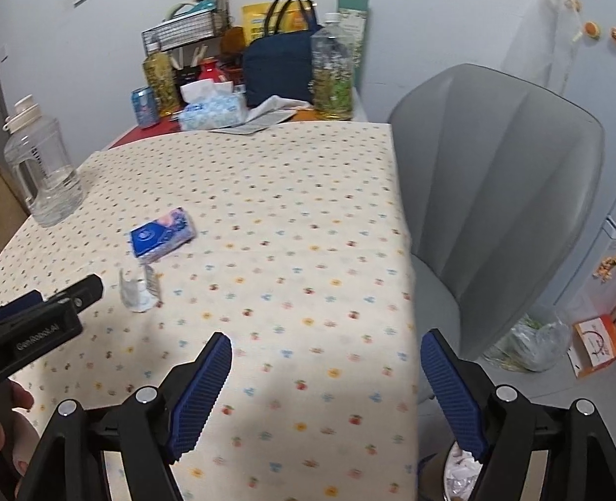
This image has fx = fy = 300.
Can you tell how far pixel <320, 46> is from the camera? (in centimetres) 49.4 cm
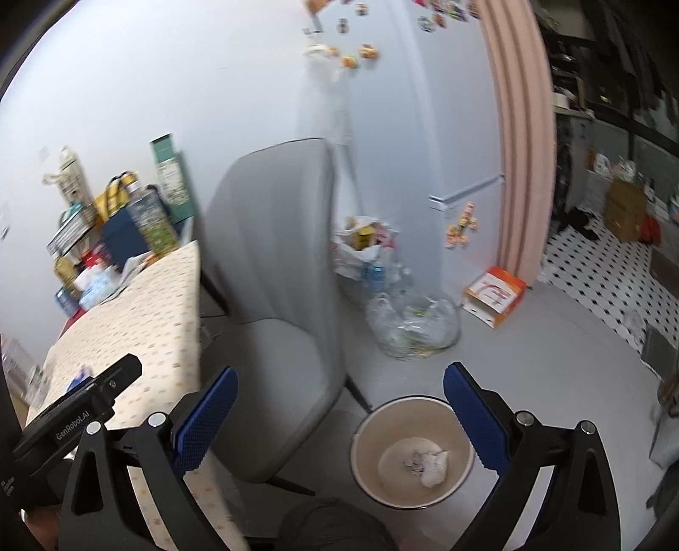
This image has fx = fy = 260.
Can you tell how far pixel <189, 429> is from the camera? (in centimetres) 6.3 cm
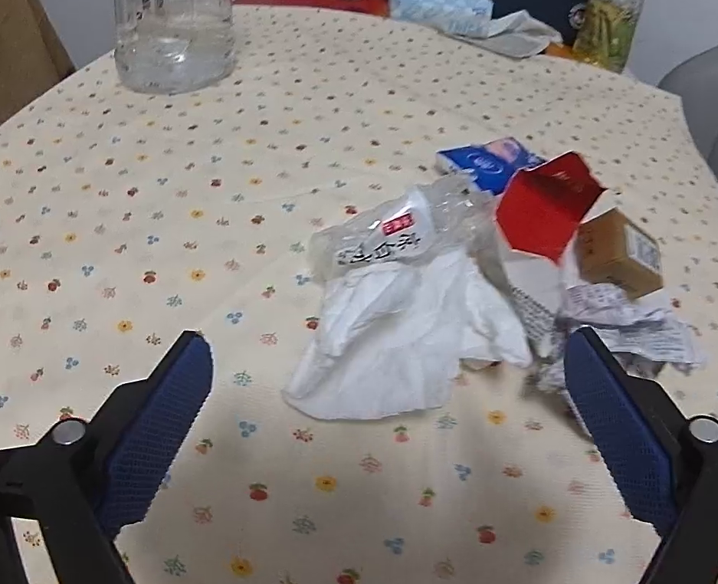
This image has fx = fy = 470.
Can you tell how far pixel <26, 320> is from the camera? (in centimetres) 19.9 cm
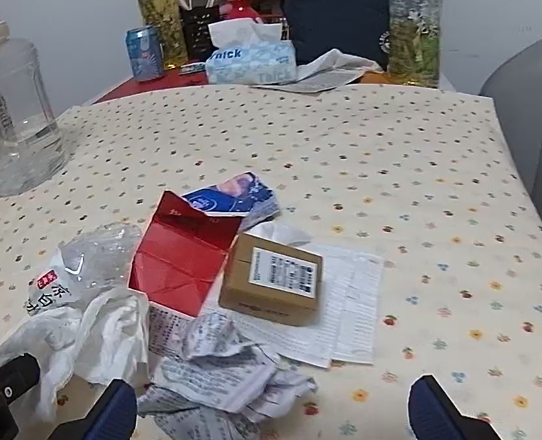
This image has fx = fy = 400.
Can you tell how far pixel <462, 151> is from the camera? (in centimetres) 39.0 cm
